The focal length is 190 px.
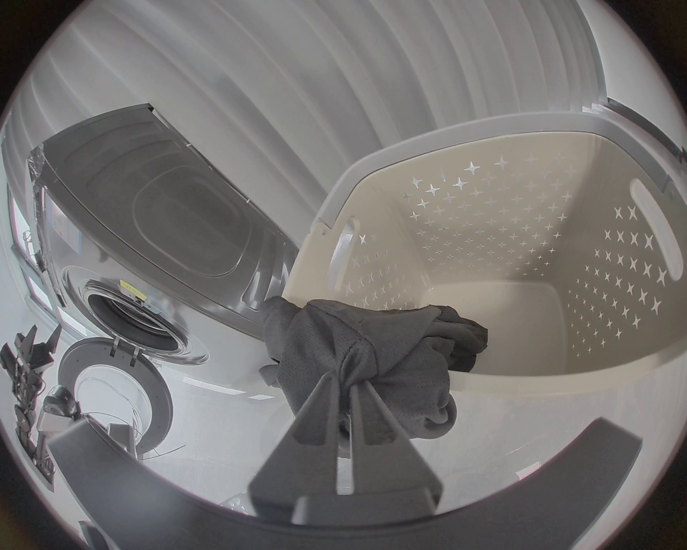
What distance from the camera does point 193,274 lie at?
0.898ft

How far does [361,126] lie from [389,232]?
395mm

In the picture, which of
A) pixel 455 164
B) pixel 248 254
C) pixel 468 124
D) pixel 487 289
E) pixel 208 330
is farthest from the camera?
pixel 248 254

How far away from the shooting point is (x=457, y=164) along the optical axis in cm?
19.5

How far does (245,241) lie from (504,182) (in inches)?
21.19

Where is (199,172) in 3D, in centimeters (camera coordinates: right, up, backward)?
(-38.2, 27.1, -37.4)

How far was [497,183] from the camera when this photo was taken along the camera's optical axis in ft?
0.620

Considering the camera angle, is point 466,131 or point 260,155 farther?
point 260,155

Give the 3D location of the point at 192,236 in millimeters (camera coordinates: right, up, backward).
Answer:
(-300, 76, -301)

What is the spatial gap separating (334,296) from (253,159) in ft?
1.783

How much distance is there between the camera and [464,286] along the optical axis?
40.0cm

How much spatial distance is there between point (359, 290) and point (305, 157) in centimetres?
45.5

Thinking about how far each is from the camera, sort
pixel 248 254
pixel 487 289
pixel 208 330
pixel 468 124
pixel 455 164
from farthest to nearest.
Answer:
pixel 248 254
pixel 487 289
pixel 208 330
pixel 455 164
pixel 468 124

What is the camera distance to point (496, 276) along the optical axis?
34.5cm

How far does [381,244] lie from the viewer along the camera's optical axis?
0.293 metres

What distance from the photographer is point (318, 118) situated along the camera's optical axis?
18.30 inches

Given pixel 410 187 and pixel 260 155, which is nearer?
pixel 410 187

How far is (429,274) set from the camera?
419 millimetres

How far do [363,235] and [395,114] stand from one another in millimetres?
477

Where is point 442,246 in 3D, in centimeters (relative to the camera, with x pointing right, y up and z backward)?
(19.0, 5.5, -33.3)

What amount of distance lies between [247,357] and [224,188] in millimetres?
465

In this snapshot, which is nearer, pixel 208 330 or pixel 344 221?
pixel 344 221

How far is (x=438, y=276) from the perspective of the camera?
1.353 feet
